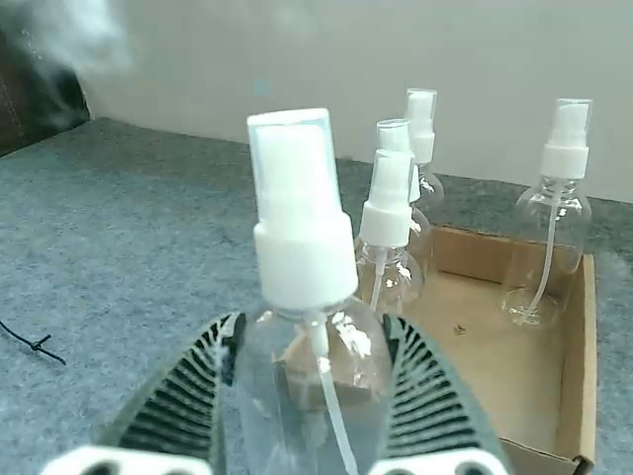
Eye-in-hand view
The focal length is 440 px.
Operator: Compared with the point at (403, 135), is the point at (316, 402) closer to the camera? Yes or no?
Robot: yes
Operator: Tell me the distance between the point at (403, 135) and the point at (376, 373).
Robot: 5.8 inches
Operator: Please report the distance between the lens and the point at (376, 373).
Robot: 4.1 inches
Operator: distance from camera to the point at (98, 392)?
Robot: 11.1 inches
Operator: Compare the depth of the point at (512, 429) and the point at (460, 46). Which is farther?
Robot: the point at (460, 46)
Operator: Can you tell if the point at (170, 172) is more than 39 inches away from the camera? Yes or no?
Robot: no
